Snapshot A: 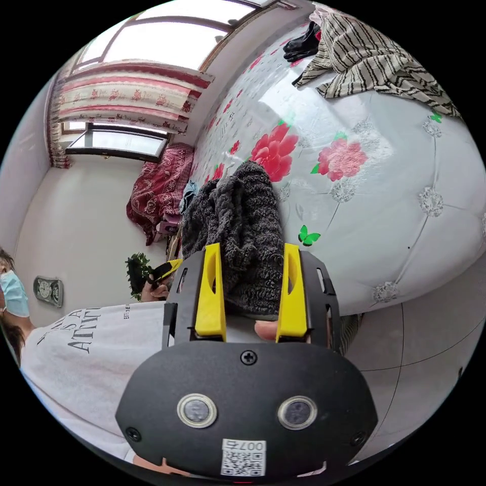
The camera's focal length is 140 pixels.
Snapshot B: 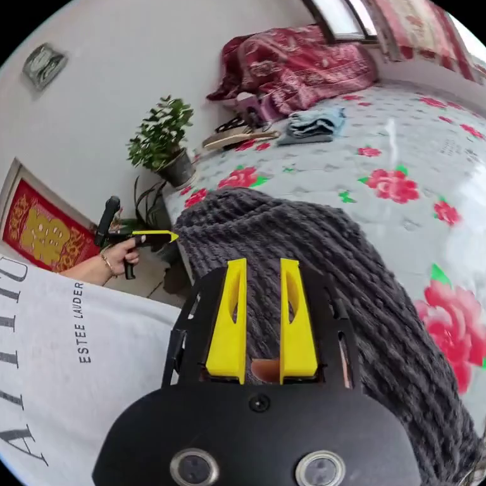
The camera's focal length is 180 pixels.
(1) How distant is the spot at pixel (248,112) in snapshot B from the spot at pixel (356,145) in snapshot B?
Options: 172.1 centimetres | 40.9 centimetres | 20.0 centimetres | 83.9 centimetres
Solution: 83.9 centimetres
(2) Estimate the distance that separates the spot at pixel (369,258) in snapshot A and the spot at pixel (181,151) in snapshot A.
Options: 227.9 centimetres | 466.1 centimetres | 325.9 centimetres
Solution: 227.9 centimetres
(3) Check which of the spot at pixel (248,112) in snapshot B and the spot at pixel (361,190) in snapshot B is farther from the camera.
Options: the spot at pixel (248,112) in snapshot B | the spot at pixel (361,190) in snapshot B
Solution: the spot at pixel (248,112) in snapshot B
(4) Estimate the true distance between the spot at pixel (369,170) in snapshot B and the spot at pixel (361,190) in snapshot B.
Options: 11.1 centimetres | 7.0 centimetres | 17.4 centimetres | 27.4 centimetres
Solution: 11.1 centimetres
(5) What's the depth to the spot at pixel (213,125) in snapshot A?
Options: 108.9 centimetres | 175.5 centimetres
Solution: 108.9 centimetres
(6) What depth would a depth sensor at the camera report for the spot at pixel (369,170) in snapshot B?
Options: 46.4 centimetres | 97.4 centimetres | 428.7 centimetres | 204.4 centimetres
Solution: 46.4 centimetres
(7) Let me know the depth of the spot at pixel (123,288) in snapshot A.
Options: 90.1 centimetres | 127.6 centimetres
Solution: 127.6 centimetres
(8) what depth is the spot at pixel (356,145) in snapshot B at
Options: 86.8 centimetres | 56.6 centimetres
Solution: 56.6 centimetres
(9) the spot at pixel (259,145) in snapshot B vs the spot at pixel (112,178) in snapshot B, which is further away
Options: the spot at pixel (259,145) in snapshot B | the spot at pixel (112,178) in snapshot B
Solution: the spot at pixel (112,178) in snapshot B
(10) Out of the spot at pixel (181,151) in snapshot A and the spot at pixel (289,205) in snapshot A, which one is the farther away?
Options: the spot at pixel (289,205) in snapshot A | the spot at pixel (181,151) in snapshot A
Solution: the spot at pixel (181,151) in snapshot A
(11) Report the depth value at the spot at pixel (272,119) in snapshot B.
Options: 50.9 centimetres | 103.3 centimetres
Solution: 103.3 centimetres
